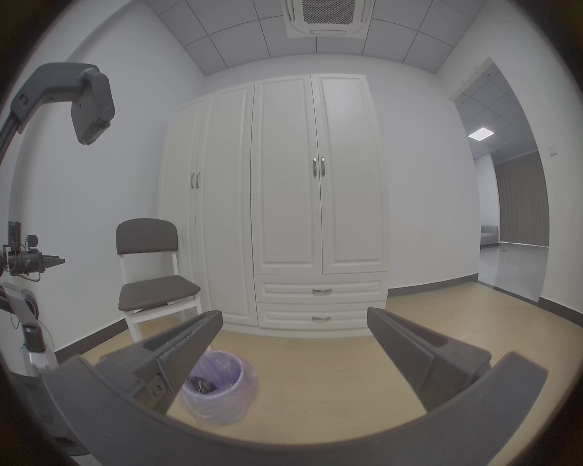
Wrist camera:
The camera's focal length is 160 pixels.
the surface at <229, 286>-the surface at <415, 254> closer to camera ... The surface at <229, 286>.
camera depth of the surface at <220, 171> ... 0.90 m.
the surface at <239, 322> observed depth ... 0.93 m.
lens-to-surface at <246, 167> distance ... 0.88 m.
farther from viewpoint the surface at <185, 218> vs the surface at <424, 186> ... The surface at <424, 186>.
the surface at <246, 167> to the surface at <185, 218> dist ... 0.54 m.
the surface at <239, 322> ↔ the surface at <229, 286> distance ... 0.26 m.
